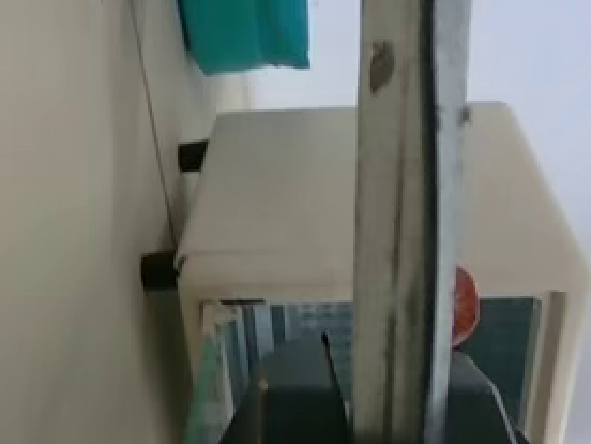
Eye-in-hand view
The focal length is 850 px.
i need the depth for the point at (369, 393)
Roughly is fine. 6 cm
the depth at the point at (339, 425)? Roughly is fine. 7 cm
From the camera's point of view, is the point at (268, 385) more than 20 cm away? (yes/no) No
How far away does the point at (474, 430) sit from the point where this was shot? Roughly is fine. 7 cm
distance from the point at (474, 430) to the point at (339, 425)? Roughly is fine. 1 cm
